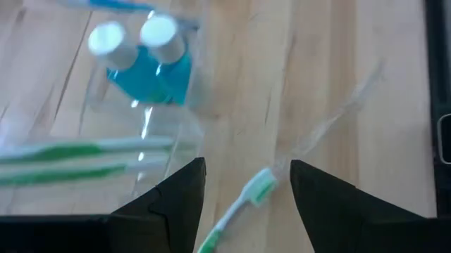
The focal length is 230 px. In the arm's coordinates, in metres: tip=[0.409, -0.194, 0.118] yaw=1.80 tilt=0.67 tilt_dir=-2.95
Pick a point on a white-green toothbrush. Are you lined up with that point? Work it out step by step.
White-green toothbrush: pixel (251, 197)
Where the gripper would land, going straight down: (235, 184)
Offset right in the picture ≈ 0.013 m
Offset up in the picture ≈ -0.011 m
Picture right, in the arm's axes = (cos(yaw), sin(yaw)) = (cos(1.80), sin(1.80)) = (-0.227, 0.974)
Picture up, in the arm's axes = (-sin(yaw), cos(yaw)) = (-0.974, -0.227)
Move = offset right × picture right + offset up × picture up = 0.013 × (-0.227, 0.974) + (-0.011) × (-0.974, -0.227) = (0.008, 0.015) m
Goal = tip + move = (0.409, -0.194) + (0.008, 0.015) = (0.417, -0.179) m
Distance to move = √(0.008² + 0.015²) = 0.017 m
Lined up (within 0.02 m)? 0.017 < 0.02, so yes
